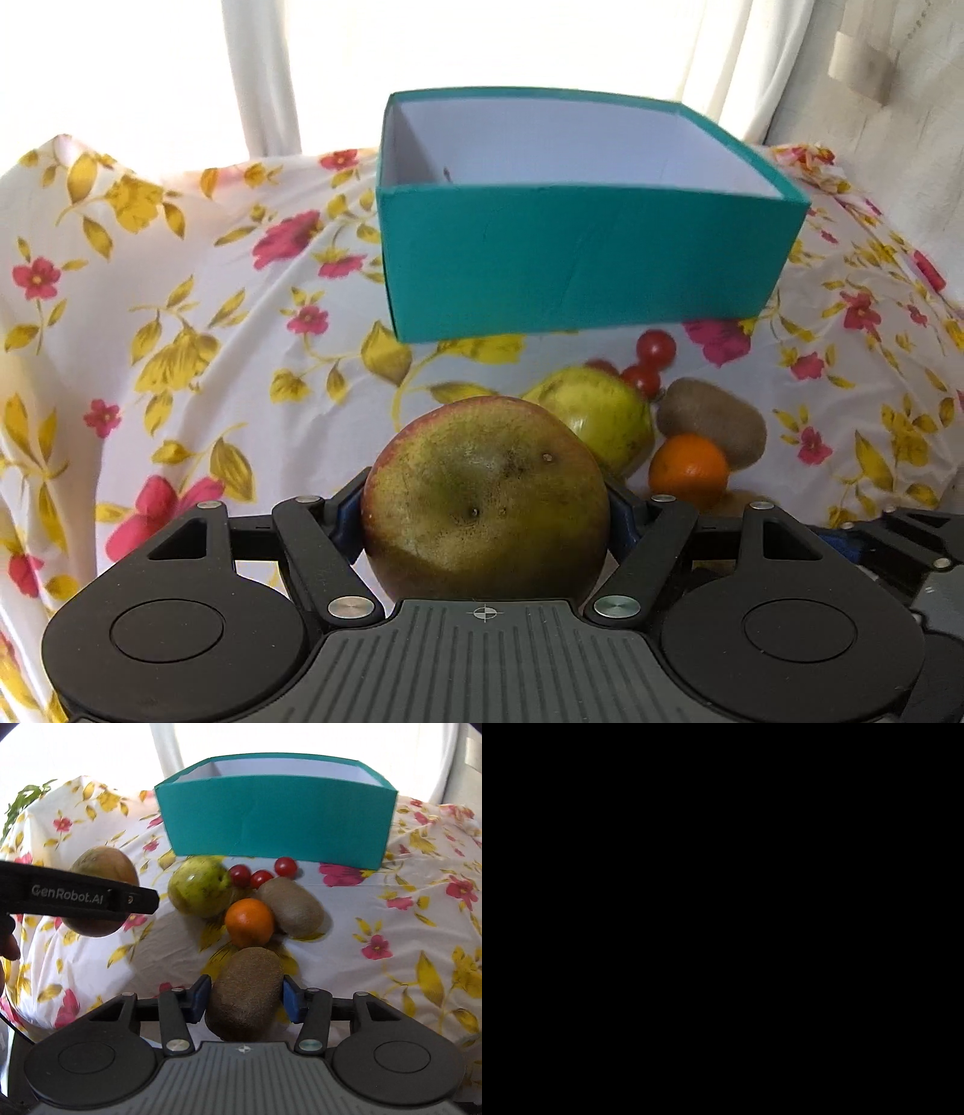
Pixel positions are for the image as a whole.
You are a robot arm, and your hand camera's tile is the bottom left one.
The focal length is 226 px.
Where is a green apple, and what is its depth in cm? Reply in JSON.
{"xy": [198, 887], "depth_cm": 18.1}
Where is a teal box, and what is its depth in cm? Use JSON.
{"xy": [277, 816], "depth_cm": 22.7}
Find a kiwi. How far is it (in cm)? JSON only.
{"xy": [246, 991], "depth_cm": 10.9}
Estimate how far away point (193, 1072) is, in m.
0.046
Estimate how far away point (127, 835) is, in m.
0.392
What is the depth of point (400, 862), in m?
0.256
